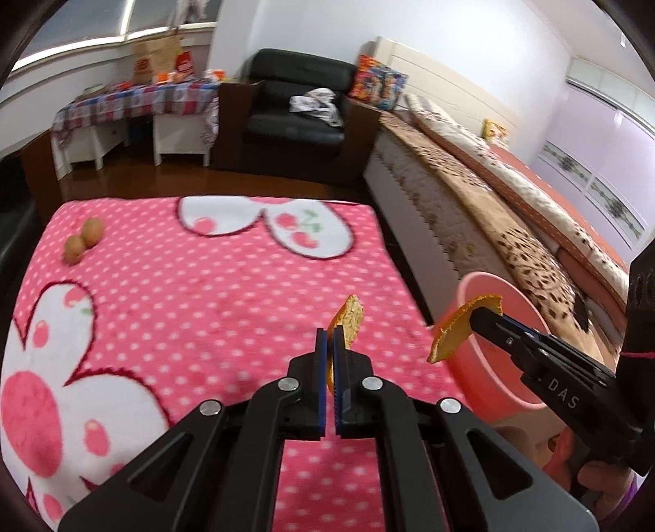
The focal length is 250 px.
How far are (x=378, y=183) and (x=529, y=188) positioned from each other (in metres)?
0.802

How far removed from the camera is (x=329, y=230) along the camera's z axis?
1.148ft

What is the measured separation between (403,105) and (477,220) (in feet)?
4.681

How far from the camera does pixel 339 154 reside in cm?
135.6

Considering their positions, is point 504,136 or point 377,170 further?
point 504,136

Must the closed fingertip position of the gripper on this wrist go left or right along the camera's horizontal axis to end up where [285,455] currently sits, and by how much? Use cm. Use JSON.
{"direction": "left", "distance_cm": 3.3}

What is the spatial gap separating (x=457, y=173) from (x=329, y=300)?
840mm

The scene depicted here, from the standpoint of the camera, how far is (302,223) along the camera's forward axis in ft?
1.131

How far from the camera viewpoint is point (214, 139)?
1.152 meters

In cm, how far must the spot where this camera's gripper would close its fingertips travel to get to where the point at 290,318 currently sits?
12.1

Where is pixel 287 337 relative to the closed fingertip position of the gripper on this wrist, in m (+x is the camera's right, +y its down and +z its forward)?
(-0.038, 0.029, 0.098)

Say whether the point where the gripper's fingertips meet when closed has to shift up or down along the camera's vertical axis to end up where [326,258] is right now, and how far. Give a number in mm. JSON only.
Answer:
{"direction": "up", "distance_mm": 50}

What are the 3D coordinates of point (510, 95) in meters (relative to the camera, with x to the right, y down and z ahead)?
(1.842, -1.765, 1.578)

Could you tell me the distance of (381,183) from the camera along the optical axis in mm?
1267

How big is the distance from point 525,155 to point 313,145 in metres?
2.664

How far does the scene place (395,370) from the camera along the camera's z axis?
9.01 inches

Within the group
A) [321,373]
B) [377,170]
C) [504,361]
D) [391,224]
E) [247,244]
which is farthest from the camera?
[377,170]

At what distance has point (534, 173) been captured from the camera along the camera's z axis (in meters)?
1.474

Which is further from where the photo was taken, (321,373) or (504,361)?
(504,361)

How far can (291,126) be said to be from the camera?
1211 mm

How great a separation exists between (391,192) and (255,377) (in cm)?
114.5

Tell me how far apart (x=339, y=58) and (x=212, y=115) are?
1.132 meters

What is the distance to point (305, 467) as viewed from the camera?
148mm

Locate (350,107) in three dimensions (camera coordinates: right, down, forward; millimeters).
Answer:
(118, -897, 1181)

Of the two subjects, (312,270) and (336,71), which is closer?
(312,270)

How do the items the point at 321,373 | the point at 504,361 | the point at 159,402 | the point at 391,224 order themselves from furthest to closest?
the point at 391,224
the point at 504,361
the point at 159,402
the point at 321,373

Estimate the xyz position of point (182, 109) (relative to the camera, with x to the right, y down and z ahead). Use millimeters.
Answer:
(-817, -895, 1017)
